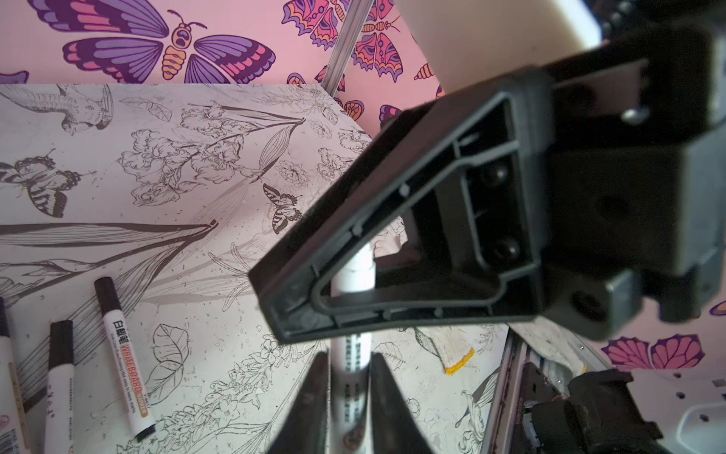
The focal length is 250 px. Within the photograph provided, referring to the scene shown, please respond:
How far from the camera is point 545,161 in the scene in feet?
0.215

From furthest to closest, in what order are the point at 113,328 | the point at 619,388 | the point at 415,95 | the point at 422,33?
the point at 415,95 → the point at 619,388 → the point at 113,328 → the point at 422,33

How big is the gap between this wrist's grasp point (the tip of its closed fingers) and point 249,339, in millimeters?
224

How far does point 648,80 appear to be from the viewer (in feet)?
0.172

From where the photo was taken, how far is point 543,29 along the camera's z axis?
0.227 ft

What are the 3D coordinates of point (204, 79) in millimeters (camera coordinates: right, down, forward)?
(-280, -259, 497)

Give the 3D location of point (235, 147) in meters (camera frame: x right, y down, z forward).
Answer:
(-0.192, -0.116, 0.431)

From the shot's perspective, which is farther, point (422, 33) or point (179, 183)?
point (179, 183)

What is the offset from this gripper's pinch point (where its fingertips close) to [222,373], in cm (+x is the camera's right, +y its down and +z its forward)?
(-12.3, 8.9, 15.7)

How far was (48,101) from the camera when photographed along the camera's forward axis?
0.327 m

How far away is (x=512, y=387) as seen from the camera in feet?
1.326

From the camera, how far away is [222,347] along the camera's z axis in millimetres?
263

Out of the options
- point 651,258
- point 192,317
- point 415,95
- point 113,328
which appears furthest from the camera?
point 415,95

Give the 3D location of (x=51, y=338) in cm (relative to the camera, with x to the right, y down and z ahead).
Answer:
(-23.9, 8.8, 20.4)

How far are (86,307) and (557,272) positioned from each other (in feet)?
1.126

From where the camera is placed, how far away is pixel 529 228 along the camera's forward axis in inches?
2.67

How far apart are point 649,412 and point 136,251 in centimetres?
56.5

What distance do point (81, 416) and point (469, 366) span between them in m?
0.443

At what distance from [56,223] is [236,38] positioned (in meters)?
0.411

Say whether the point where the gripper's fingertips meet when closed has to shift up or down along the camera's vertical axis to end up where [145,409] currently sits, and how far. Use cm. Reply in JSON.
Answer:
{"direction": "down", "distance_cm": 9.0}

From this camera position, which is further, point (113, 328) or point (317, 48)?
point (317, 48)

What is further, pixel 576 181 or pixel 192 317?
pixel 192 317

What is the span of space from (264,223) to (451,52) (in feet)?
1.078

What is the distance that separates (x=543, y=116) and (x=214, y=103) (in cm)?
53.6

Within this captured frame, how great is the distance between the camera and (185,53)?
44.5 cm

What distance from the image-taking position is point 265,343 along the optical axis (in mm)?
282

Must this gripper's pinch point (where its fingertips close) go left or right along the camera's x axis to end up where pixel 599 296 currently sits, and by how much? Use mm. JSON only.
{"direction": "right", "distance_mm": 63}
